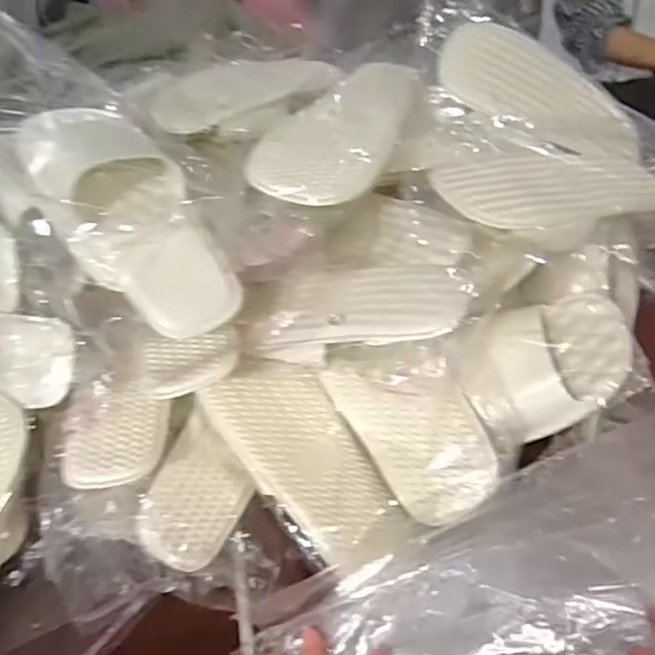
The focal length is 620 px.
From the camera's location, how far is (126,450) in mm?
491

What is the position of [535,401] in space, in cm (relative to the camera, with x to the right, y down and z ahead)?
(16.6, 5.9, 49.0)

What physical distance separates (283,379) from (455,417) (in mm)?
156

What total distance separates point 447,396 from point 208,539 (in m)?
0.230

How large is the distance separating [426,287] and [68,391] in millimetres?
313

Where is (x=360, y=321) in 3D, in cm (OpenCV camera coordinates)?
(2.5, -0.5, 46.7)

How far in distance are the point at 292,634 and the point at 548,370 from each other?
0.937 feet

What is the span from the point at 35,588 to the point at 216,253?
31.9 centimetres

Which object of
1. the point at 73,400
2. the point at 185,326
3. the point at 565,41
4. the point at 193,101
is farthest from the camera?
the point at 565,41

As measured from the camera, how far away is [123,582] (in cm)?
46.4

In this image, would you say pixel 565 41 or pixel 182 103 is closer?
pixel 182 103

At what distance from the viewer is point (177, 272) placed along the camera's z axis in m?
0.471

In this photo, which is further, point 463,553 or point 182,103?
point 182,103

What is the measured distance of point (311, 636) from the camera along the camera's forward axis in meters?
0.470

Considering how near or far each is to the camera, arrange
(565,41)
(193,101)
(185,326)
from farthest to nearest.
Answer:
(565,41)
(193,101)
(185,326)

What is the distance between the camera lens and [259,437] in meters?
0.526

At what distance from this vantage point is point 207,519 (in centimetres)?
52.1

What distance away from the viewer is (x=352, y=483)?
1.740 ft

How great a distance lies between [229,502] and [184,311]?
18.2cm

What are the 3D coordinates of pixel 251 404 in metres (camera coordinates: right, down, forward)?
(-0.066, 0.066, 0.536)

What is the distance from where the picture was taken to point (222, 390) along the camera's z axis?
21.28 inches

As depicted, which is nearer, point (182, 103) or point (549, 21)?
point (182, 103)

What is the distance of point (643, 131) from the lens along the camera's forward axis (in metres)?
0.565
